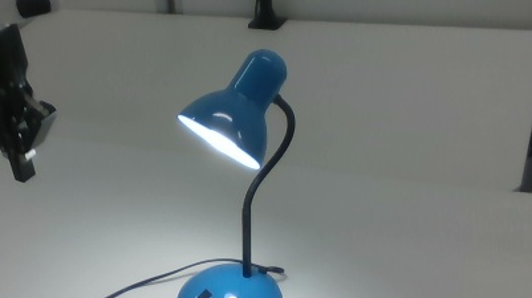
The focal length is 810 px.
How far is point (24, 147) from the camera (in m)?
0.85
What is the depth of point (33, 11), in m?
0.78
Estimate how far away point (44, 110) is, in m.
0.82
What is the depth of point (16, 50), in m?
0.81
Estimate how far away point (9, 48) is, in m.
0.80
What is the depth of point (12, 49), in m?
0.80
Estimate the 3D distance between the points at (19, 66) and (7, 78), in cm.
1.8
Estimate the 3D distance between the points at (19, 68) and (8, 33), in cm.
3.7
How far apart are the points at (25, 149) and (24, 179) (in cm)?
5.0
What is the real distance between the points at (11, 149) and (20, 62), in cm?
10.1
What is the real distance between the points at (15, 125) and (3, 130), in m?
0.02
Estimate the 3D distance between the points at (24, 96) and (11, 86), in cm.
1.7
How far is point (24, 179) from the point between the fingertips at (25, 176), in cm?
1.1
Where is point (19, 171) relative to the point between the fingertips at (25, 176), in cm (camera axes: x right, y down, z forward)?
-0.4, -0.6, -1.8
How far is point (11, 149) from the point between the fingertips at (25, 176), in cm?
4.6
